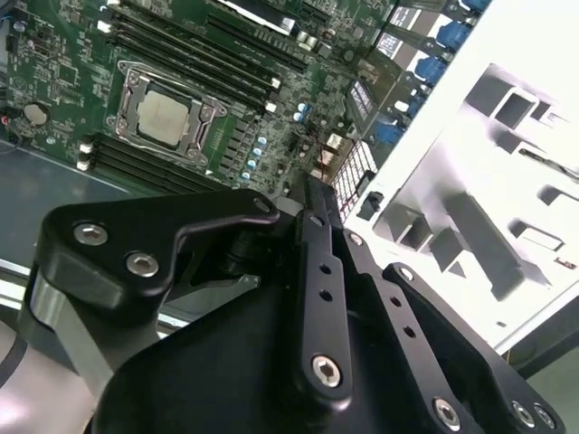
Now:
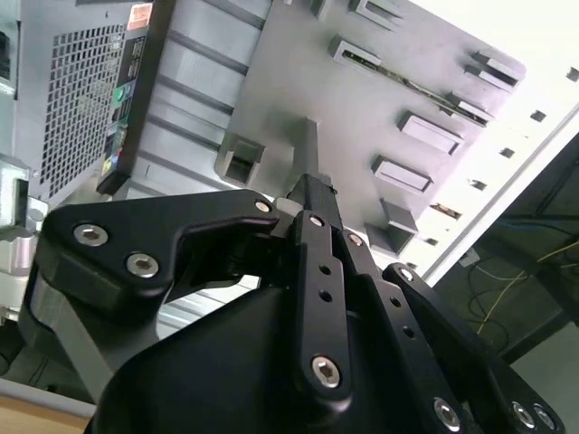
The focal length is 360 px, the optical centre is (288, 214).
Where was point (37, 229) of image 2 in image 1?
hidden
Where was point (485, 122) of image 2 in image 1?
out of view
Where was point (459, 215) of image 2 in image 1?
[574, 267]
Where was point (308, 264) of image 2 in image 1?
on the gripper
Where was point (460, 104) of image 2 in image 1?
out of view
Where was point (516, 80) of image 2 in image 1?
out of view
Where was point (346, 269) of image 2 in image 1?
on the gripper
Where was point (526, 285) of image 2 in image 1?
hidden
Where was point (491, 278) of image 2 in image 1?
hidden
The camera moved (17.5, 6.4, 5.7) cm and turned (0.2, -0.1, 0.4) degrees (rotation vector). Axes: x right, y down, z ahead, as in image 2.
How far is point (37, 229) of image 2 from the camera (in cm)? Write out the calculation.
Same point in image 1: hidden, so can't triangulate
Estimated depth ≈ 22.2 cm
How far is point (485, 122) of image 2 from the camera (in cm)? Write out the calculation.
Same point in image 1: out of view, so can't triangulate
Estimated depth ≈ 30.1 cm
